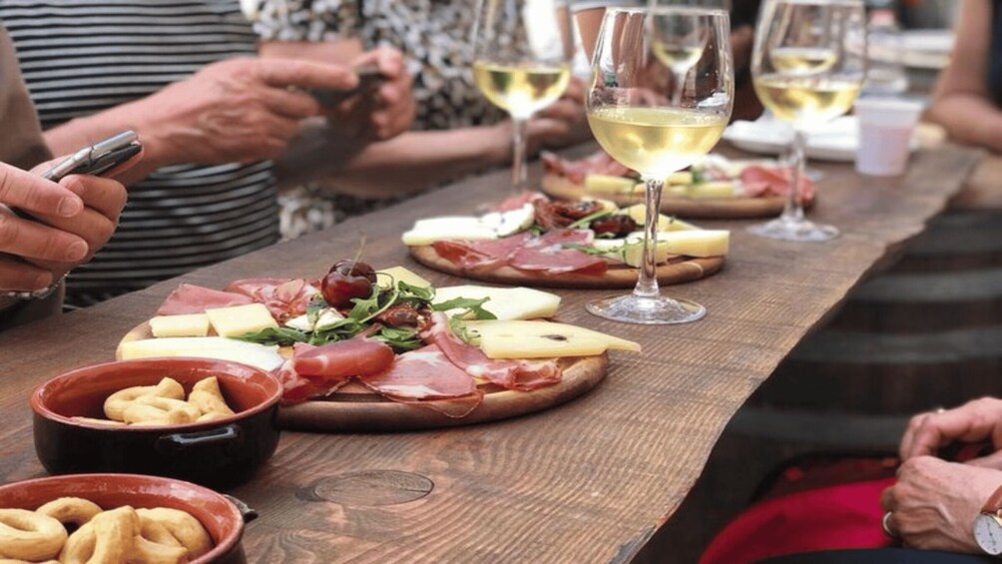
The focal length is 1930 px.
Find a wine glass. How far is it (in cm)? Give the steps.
Pixel: (658, 123)
Opposite edges: (643, 321), (667, 6)
Size in pixels = √((667 - 643)² + (321 - 6)²) = 316 px
True size ≈ 20.9 cm
Distance = focal length · true size / size in pixels = 1930 · 20.9 / 316 = 127.6 cm
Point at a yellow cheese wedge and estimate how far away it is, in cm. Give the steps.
Pixel: (542, 338)
Opposite edges: (468, 330), (639, 344)
Size in pixels = √((639 - 468)² + (344 - 330)²) = 172 px
True size ≈ 10.3 cm
Distance = focal length · true size / size in pixels = 1930 · 10.3 / 172 = 115.6 cm
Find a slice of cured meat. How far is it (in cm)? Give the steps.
Pixel: (491, 366)
Opposite edges: (425, 334), (551, 384)
Size in pixels = √((551 - 425)² + (384 - 334)²) = 136 px
True size ≈ 7.9 cm
Distance = focal length · true size / size in pixels = 1930 · 7.9 / 136 = 112.1 cm
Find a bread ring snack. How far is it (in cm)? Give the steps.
Pixel: (141, 391)
Opposite edges: (104, 406), (181, 384)
Size in pixels = √((181 - 104)² + (406 - 384)²) = 80 px
True size ≈ 4.1 cm
Distance = focal length · true size / size in pixels = 1930 · 4.1 / 80 = 98.9 cm
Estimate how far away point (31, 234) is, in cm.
121.2
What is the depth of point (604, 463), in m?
1.044
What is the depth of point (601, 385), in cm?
117.0
